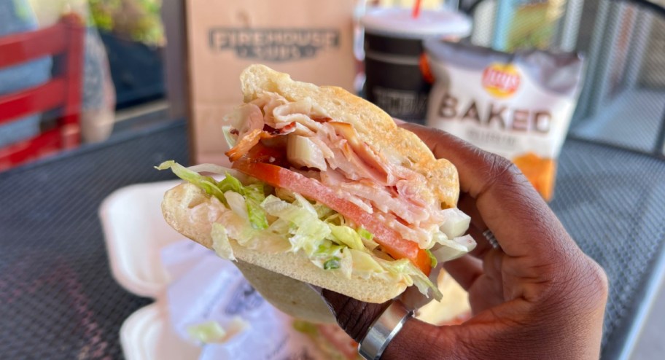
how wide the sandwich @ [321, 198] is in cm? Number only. 9.0
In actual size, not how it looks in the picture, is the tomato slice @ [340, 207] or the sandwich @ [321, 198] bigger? sandwich
